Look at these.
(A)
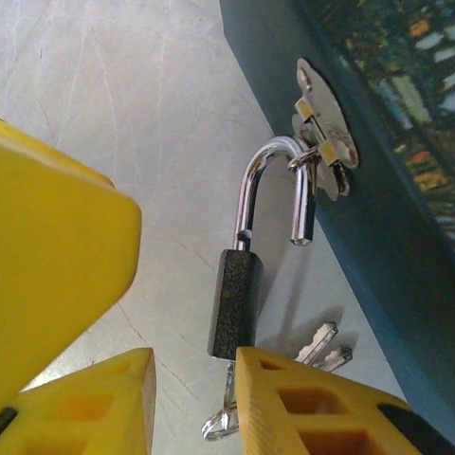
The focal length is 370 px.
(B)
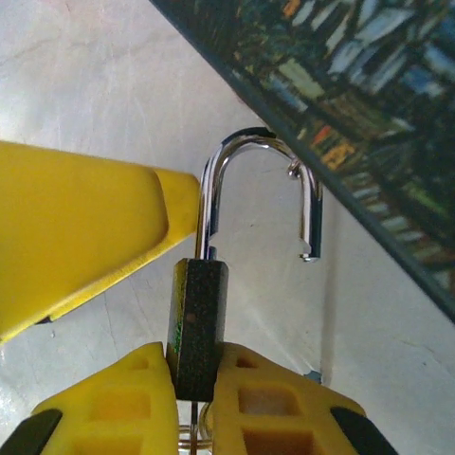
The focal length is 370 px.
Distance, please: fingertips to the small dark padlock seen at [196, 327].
2.3 cm, roughly.
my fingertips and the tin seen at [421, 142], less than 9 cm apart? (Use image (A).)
Yes.
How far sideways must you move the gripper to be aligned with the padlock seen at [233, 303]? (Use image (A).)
Approximately 1.0 cm right.
